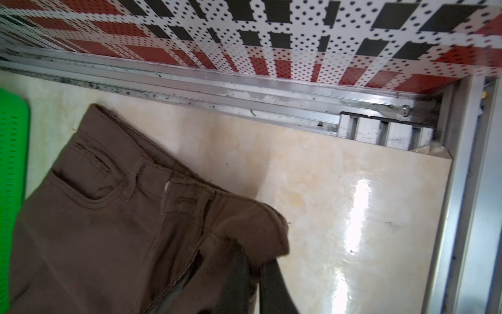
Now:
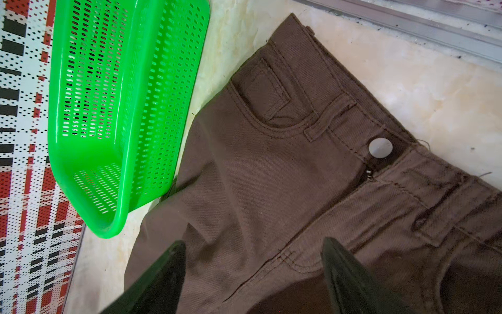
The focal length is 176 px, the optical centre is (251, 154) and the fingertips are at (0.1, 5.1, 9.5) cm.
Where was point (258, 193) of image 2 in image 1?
[94, 271]
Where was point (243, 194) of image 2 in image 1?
[80, 279]
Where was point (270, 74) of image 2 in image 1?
[87, 153]
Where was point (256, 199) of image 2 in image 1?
[94, 280]
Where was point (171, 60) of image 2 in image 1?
out of view
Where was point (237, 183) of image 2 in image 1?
[69, 270]
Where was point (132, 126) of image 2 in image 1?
out of view
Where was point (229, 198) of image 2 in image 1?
[69, 291]
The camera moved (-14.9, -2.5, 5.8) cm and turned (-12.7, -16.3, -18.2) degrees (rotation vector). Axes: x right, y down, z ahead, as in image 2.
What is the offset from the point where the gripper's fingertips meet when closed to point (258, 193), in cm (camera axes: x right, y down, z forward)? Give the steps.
Same point in image 1: (94, 271)
Lens distortion: small
Without the rotation = (94, 271) rotated by (12.7, 16.3, 18.2) degrees = (159, 174)
Parallax in x = 159 - 258 = -99 px
Pixels from centre = 159 - 251 = -92 px
Depth = (focal length * move right - pixels from centre * move ahead) / parallax = (176 * (-14.9) - (-92) * 5.8) / (-99) = (-2622.4 - (-533.6)) / (-99) = -2088.8 / (-99) = 21.1 cm
Right of the camera ~ 0.8 cm
Down from the camera ~ 4.3 cm
Offset = (right, down, depth) - fingertips = (0.8, 4.3, 21.1) - (0.1, 5.1, 9.5) = (0.7, -0.8, 11.6) cm
Would the fingertips close on that exact spot? no
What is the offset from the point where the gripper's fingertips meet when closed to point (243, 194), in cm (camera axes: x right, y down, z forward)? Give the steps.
Same point in image 1: (80, 279)
Lens distortion: small
Without the rotation = (80, 279) rotated by (12.7, 16.3, 18.2) degrees = (150, 175)
Parallax in x = 150 - 243 = -93 px
Pixels from centre = 150 - 251 = -101 px
Depth = (focal length * move right - pixels from centre * move ahead) / parallax = (176 * (-14.9) - (-101) * 5.8) / (-93) = (-2622.4 - (-585.8)) / (-93) = -2036.6 / (-93) = 21.9 cm
Right of the camera ~ -1.0 cm
Down from the camera ~ 4.6 cm
Offset = (right, down, depth) - fingertips = (-1.0, 4.6, 21.9) - (0.1, 5.1, 9.5) = (-1.1, -0.5, 12.4) cm
Would the fingertips close on that exact spot? no
